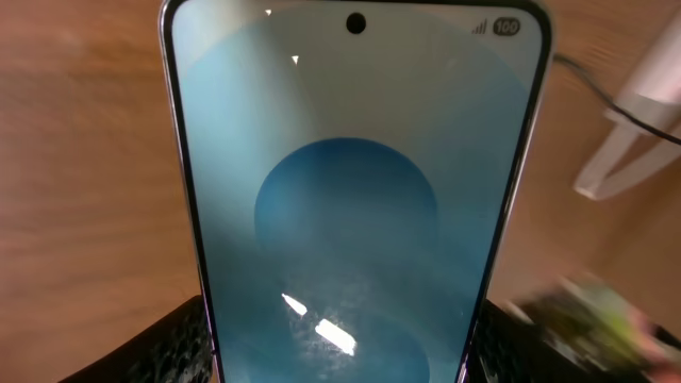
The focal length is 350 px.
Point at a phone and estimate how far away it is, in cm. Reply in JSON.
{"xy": [355, 102], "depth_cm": 6.6}
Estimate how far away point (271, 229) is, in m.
0.077
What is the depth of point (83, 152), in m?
0.149
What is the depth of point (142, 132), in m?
0.155
